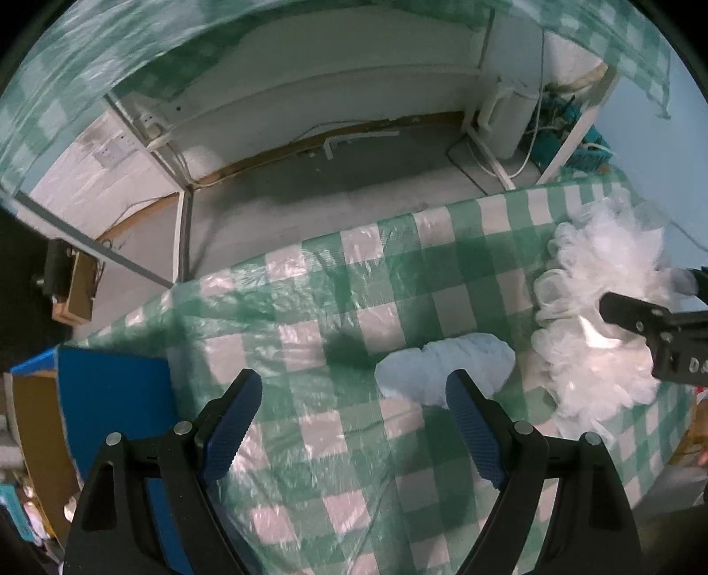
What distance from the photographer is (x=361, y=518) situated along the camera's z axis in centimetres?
15.5

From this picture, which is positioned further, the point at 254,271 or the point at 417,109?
the point at 417,109

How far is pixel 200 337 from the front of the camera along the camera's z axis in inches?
7.31

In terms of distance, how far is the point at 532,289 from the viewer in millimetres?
197

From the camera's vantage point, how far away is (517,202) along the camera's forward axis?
202mm

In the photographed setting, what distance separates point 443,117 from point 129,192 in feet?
3.303

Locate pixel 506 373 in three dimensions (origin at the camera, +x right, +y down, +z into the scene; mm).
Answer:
(102, 51, 153)

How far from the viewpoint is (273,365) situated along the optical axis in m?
0.187

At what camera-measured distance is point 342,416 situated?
0.180 m

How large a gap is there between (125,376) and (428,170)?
0.756 meters

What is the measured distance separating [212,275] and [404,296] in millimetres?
151

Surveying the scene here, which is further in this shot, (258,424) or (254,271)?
(254,271)

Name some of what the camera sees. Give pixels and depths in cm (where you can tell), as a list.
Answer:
- blue-sided cardboard box (111,398)
- table (310,283): 19.7 cm

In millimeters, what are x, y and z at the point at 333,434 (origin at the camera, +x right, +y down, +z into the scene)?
(-14, 98, 176)

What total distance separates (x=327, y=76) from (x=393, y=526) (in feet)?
2.532

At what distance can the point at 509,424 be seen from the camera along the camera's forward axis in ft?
0.222

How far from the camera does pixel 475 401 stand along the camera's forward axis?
8.2 cm

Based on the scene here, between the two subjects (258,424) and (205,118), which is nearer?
(258,424)
